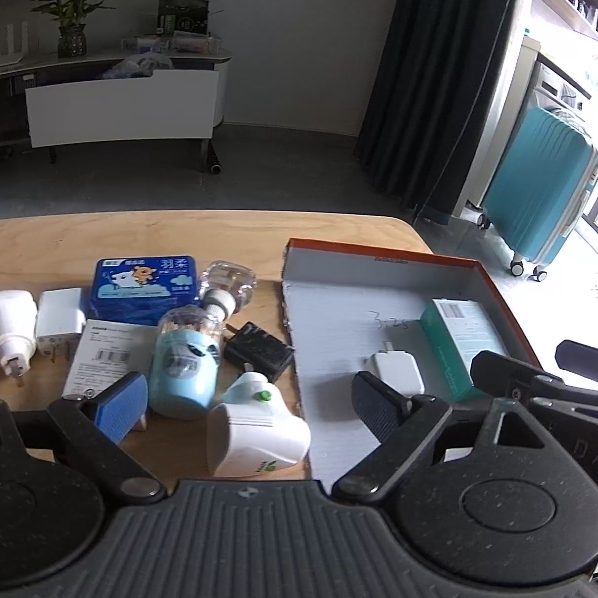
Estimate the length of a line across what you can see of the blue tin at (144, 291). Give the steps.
Real size: about 8.8 cm
Edge pixels: (91, 293), (199, 289)
Apparent size = sqrt((199 - 91)^2 + (293 - 289)^2) = 108 px
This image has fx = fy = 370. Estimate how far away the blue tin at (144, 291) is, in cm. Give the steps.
Distance from the camera = focal length * real size / apparent size = 370 * 8.8 / 108 = 30.1 cm
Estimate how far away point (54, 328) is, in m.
0.255
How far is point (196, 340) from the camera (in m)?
0.244
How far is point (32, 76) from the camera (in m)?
0.886
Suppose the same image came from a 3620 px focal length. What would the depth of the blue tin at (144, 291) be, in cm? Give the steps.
Distance from the camera = focal length * real size / apparent size = 3620 * 8.8 / 108 = 295.0 cm
